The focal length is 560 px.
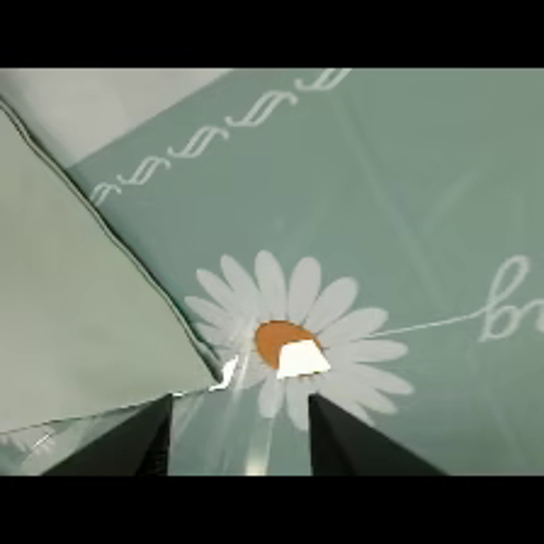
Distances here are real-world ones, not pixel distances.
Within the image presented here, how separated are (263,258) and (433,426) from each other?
0.131 m

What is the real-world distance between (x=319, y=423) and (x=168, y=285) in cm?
15.5

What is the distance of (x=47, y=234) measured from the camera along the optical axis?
1.074ft

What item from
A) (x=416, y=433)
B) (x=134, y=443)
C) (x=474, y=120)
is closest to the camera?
(x=134, y=443)

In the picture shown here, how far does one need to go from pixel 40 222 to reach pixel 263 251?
5.51 inches

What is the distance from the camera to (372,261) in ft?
0.814

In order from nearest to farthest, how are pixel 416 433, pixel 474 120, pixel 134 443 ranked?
1. pixel 134 443
2. pixel 474 120
3. pixel 416 433

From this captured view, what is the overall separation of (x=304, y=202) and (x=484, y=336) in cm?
10.3

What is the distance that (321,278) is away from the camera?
264 millimetres

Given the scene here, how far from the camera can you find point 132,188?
0.918ft

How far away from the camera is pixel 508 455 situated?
297 millimetres

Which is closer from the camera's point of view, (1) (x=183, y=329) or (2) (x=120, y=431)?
(2) (x=120, y=431)

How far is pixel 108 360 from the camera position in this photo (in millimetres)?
380

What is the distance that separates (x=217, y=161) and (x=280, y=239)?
4.6 cm

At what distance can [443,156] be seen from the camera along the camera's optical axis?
0.708ft

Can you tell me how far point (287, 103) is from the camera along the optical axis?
0.738 ft

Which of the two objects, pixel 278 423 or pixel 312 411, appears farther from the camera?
pixel 278 423

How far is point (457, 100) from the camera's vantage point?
205mm

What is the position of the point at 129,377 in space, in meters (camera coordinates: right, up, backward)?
(-0.073, -0.052, -0.381)

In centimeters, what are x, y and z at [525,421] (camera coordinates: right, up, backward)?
(14.4, -5.9, -27.9)

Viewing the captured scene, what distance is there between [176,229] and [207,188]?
33 mm

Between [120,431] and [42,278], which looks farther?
[42,278]

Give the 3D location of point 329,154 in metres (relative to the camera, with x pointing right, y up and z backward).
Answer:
(0.038, 0.061, -0.229)
